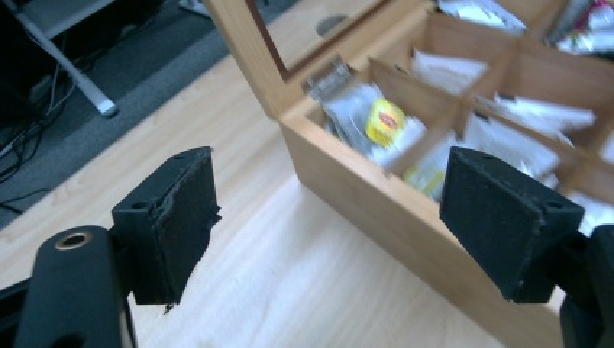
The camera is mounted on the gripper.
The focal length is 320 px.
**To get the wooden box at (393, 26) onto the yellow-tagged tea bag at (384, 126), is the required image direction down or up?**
down

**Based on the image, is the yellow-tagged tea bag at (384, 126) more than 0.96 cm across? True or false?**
true

